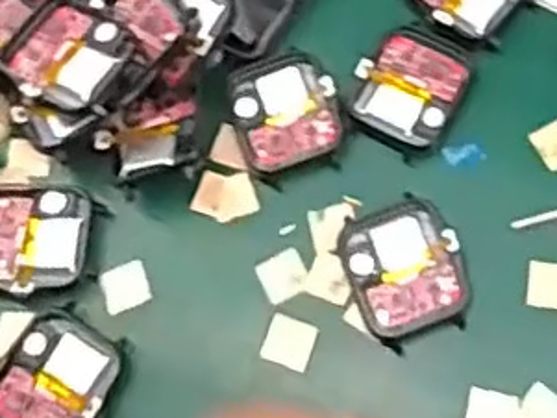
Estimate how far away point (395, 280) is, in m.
0.36
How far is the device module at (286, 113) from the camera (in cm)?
39.1
